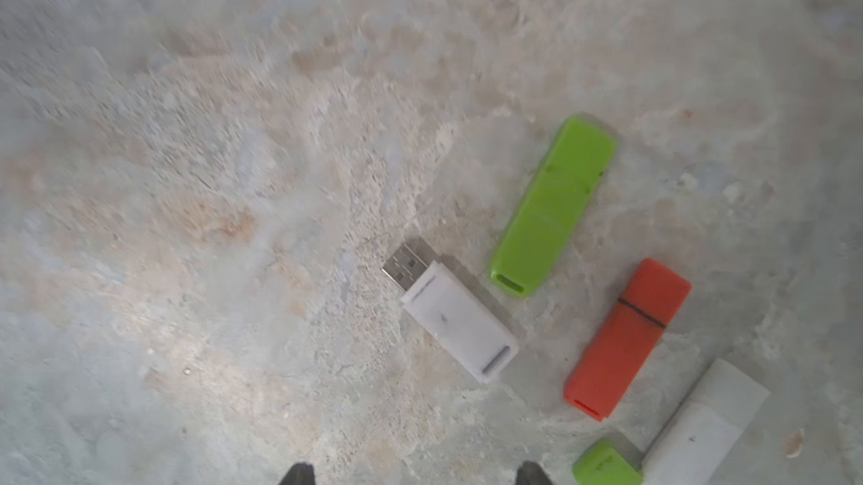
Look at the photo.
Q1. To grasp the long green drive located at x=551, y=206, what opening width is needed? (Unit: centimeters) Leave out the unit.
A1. 2.1

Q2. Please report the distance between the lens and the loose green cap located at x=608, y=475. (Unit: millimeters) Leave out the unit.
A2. 156

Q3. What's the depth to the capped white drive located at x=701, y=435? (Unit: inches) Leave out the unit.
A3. 6.1

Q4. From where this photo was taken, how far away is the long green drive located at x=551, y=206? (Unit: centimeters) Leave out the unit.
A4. 14.5

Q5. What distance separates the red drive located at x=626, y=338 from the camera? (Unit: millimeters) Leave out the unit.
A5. 152

